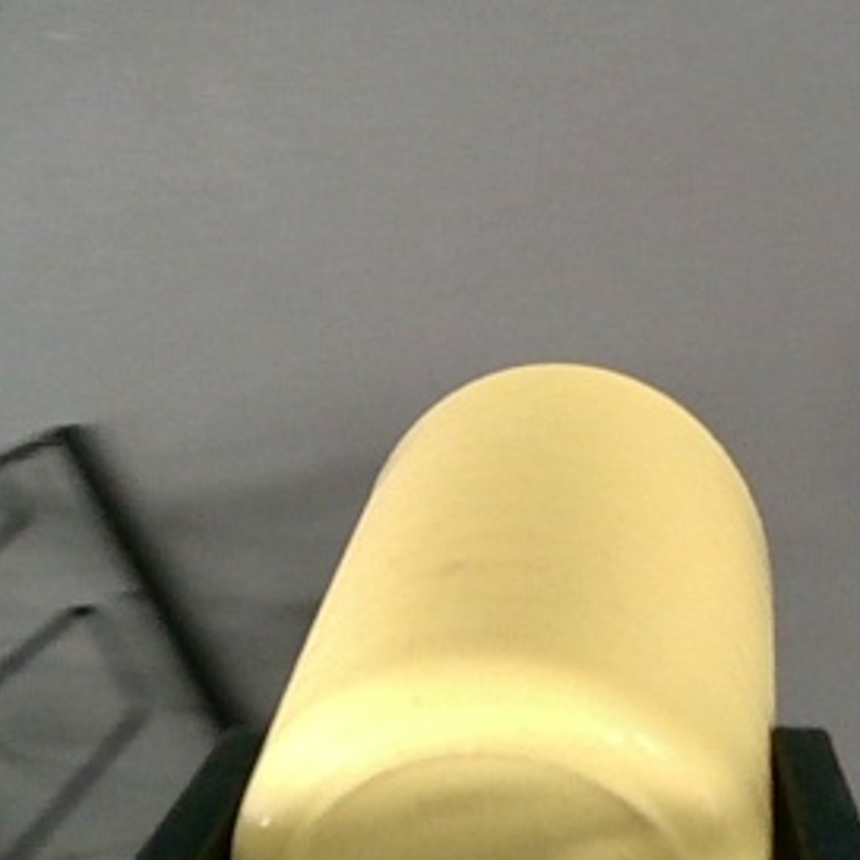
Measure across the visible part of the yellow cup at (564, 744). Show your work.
Physical size ≈ 5.5 cm
Opposite edges: (267, 744), (766, 744)
Size in pixels = 766 − 267 = 499 px
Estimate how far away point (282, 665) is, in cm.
40.5
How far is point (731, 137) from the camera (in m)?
0.337
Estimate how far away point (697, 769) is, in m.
0.124
